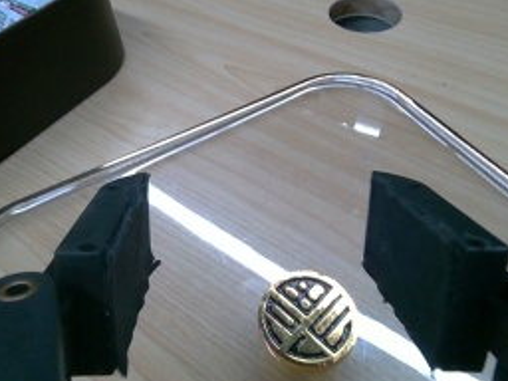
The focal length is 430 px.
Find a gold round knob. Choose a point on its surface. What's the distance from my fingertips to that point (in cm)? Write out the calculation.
Where the fingertips would meet: pixel (255, 197), depth ≈ 11.2 cm
Gold round knob: pixel (308, 310), depth ≈ 14.3 cm
Ahead = object depth - fingertip depth = 14.3 - 11.2 = 3.1 cm
Right of the fingertips ≈ 2.0 cm
Down from the fingertips ≈ 3.9 cm
Total distance = sqrt(ahead^2 + right^2 + down^2) = sqrt(3.1^2 + 2.0^2 + 3.9^2) = 5.4 cm
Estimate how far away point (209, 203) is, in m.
0.212
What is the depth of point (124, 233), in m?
0.079
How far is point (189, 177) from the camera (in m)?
0.224
